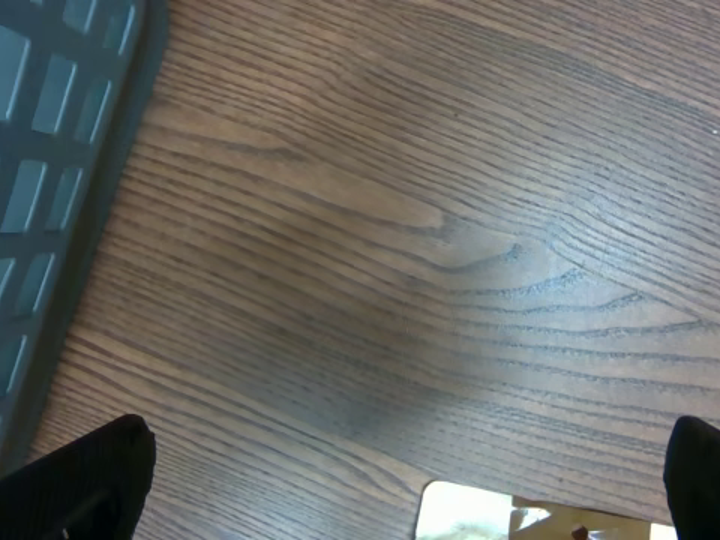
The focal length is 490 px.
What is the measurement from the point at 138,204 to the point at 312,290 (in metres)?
0.098

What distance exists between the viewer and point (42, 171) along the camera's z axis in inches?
7.23

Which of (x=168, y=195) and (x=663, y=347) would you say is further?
(x=168, y=195)

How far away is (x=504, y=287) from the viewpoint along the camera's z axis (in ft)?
0.758

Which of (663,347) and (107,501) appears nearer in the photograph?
(107,501)

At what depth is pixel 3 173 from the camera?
16.7 centimetres

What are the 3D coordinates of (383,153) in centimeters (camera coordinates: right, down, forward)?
(1.2, -5.6, 23.6)

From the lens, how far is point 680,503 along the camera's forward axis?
0.085m

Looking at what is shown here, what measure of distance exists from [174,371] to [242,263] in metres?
0.066

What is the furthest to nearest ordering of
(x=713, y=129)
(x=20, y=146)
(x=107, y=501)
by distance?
(x=713, y=129) → (x=20, y=146) → (x=107, y=501)

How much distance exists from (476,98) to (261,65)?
10.5 cm

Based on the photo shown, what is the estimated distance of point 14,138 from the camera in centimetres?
16.5

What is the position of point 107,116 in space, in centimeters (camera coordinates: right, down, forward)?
(-10.3, -6.3, 20.9)

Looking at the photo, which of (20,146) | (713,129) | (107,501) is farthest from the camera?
(713,129)

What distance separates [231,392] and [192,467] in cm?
4.6

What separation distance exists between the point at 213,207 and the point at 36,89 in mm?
92

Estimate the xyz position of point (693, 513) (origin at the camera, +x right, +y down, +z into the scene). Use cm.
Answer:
(6.0, 4.4, 8.1)

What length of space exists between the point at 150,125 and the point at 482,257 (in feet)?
0.578

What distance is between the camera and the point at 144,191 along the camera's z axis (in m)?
0.253

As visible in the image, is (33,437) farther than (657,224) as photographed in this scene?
Yes

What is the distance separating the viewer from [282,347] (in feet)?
0.814

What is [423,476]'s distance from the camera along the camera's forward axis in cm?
24.2

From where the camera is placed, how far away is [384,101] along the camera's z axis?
0.768 ft
